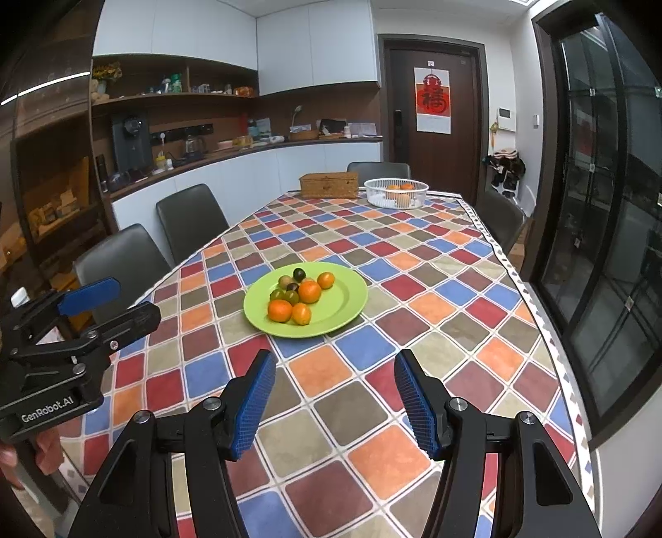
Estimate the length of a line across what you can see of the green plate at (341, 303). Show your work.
True size ≈ 21.8 cm
Opposite edges: (244, 312), (366, 287)
Apparent size = √((366 − 244)² + (312 − 287)²) = 125 px
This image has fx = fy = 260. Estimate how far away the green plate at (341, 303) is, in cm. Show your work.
Depth = focal length × true size / apparent size = 260 × 21.8 / 125 = 45.3 cm
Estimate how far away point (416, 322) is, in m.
0.397
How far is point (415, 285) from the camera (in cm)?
48.3
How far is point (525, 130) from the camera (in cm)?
136.6
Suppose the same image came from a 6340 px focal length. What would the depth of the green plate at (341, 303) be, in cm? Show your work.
Depth = focal length × true size / apparent size = 6340 × 21.8 / 125 = 1105.7 cm
